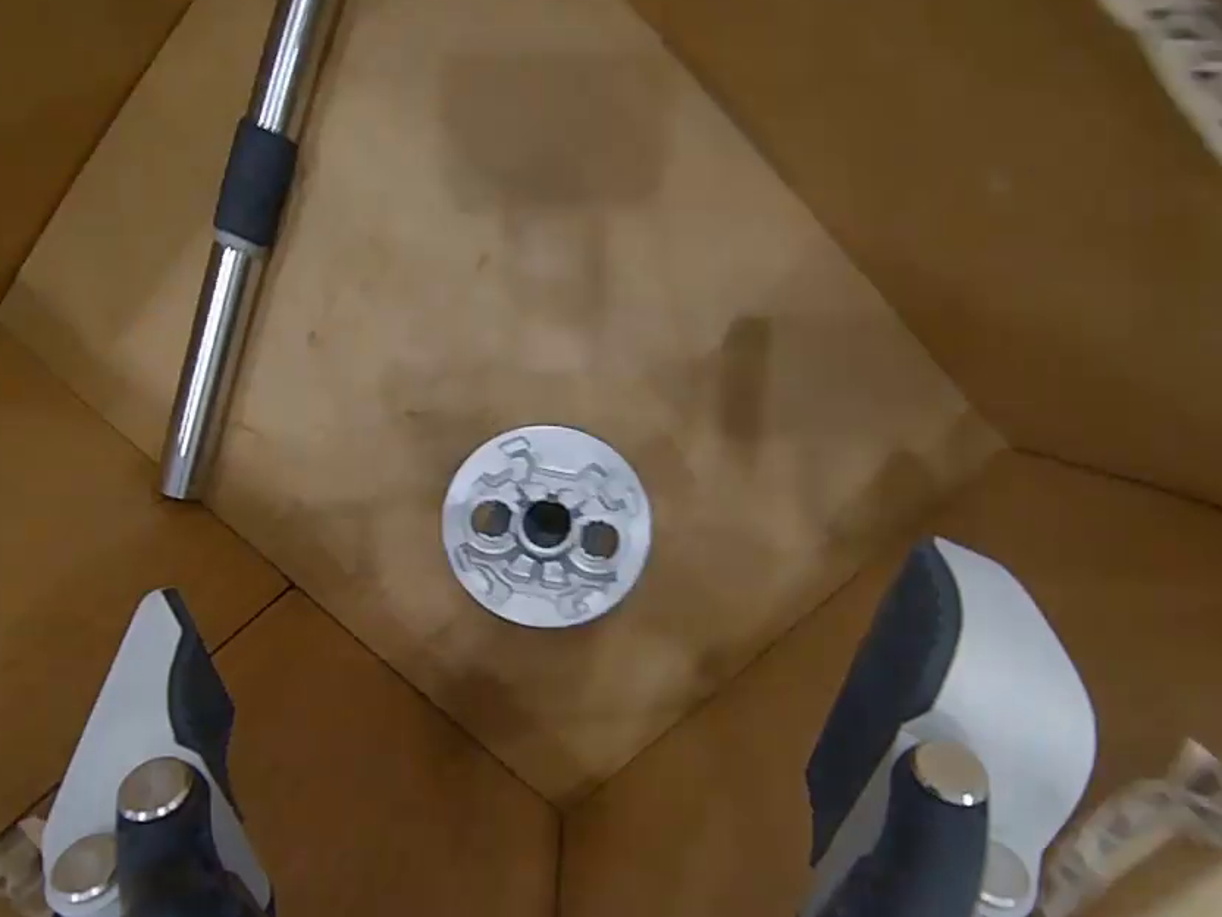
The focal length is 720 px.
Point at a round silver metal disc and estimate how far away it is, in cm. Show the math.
Position in the image: (547, 526)
Edge pixels: (442, 526), (649, 526)
Apparent size = 649 - 442 = 207 px
Physical size: about 7.4 cm
Depth = focal length * physical size / apparent size = 720 * 7.4 / 207 = 25.7 cm
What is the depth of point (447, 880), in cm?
22.7
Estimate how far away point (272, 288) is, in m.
0.24
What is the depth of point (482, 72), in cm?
21.6
